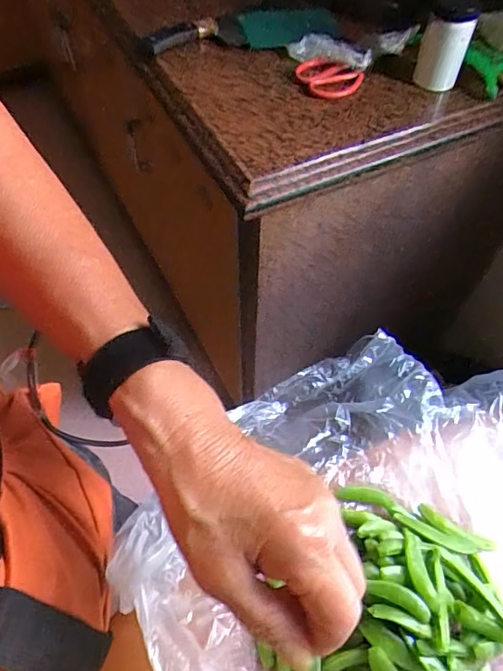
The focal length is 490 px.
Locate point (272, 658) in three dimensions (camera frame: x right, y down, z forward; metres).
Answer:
(0.014, 0.216, 0.324)

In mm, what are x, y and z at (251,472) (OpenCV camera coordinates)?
(0, 64, 227)

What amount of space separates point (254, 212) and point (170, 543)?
0.38 metres

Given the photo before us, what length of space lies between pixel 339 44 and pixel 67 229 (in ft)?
2.02

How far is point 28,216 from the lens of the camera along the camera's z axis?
0.826 feet

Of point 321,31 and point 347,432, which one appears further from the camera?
point 321,31

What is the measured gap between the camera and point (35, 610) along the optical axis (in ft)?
0.80

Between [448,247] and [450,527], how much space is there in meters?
0.67

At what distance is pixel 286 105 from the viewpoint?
25.78 inches

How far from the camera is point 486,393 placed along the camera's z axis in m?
0.42

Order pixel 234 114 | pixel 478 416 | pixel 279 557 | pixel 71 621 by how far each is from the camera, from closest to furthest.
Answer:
1. pixel 279 557
2. pixel 71 621
3. pixel 478 416
4. pixel 234 114

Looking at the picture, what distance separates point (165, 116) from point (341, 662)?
27.10 inches

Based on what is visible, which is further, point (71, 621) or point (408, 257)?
point (408, 257)

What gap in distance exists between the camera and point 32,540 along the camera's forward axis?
0.26m

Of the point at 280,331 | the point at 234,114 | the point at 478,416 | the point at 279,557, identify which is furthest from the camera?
the point at 280,331

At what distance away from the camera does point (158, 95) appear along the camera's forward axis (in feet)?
2.42

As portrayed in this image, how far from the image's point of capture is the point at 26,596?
240 mm

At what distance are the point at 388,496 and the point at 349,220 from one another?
1.387 feet

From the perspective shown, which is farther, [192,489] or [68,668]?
[68,668]

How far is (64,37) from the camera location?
106.2 cm

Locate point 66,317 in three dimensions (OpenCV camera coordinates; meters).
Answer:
(-0.093, -0.009, 0.248)

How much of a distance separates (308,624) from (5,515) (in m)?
0.16

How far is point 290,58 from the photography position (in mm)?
727
